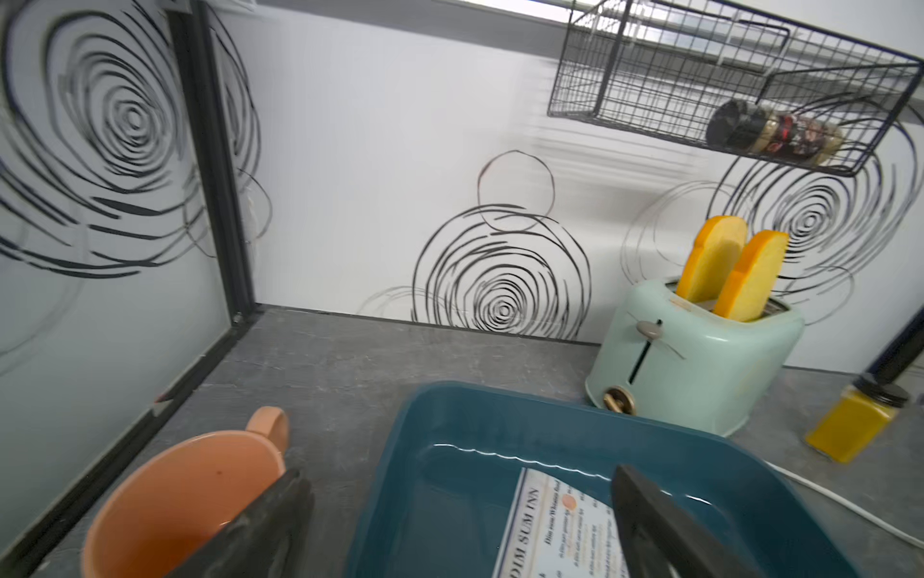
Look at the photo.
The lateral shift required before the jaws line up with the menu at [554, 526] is 84 mm to the right.
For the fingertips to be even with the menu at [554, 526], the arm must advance 104 mm.
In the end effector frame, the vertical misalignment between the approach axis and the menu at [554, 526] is 212 mm down.
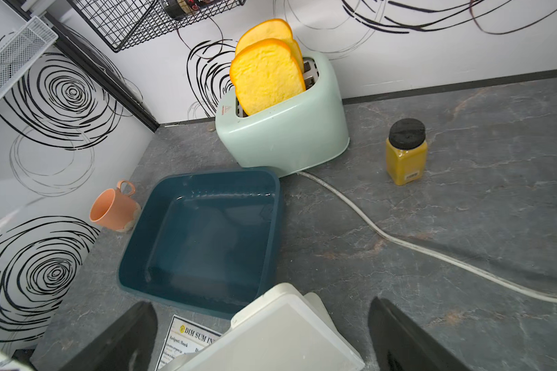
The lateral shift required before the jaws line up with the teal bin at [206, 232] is 127 mm to the left.
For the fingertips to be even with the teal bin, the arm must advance 349 mm.
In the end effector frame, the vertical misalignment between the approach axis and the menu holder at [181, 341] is 351 mm down.
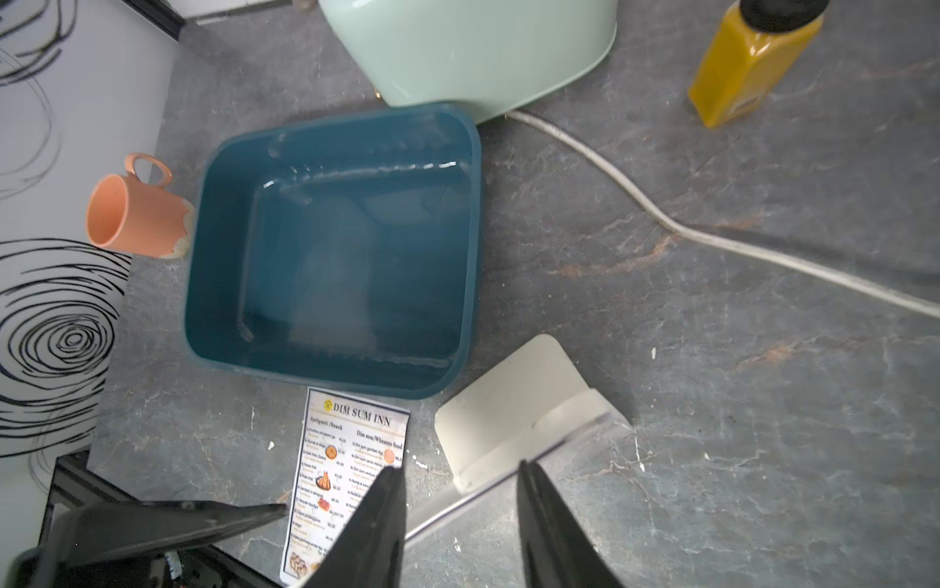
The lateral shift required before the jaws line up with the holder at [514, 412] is 48 mm to the right.
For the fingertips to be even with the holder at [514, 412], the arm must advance 168 mm.
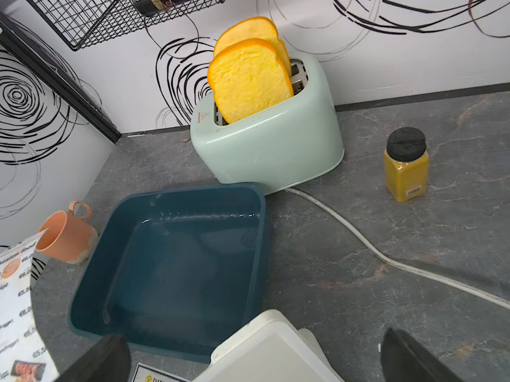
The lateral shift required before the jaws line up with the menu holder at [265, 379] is 8 mm to the right.
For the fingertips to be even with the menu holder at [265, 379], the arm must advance 71 mm.
